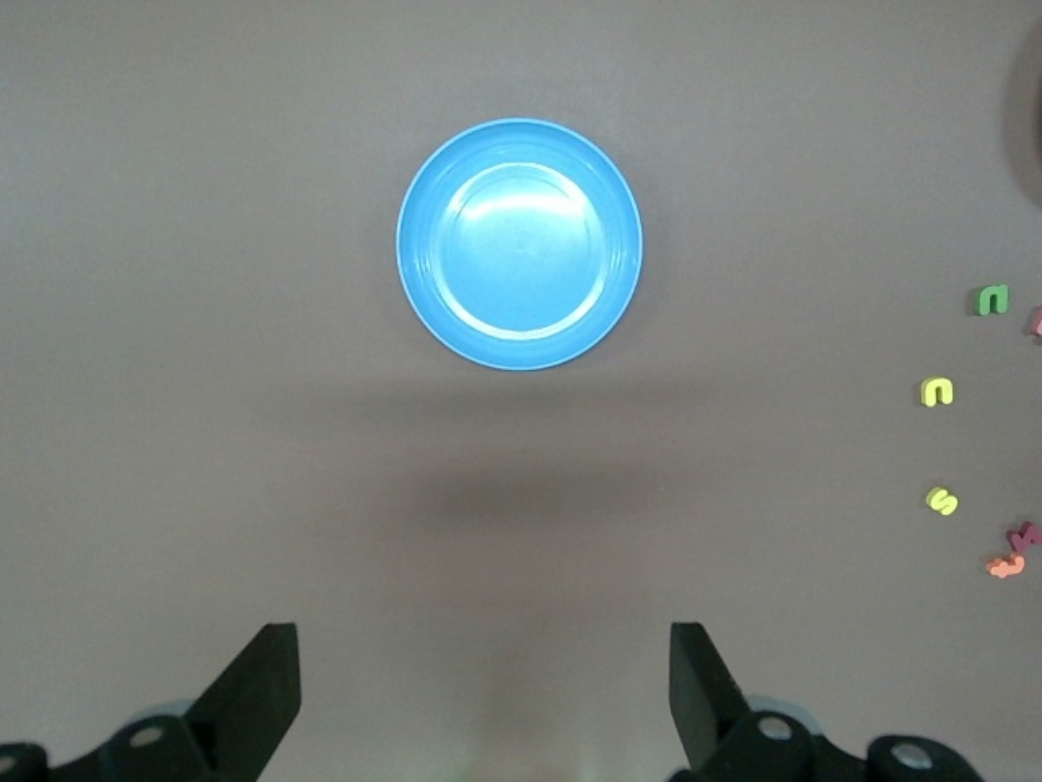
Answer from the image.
the blue plate span across: 19.6 cm
the blue plate camera range: 51.7 cm
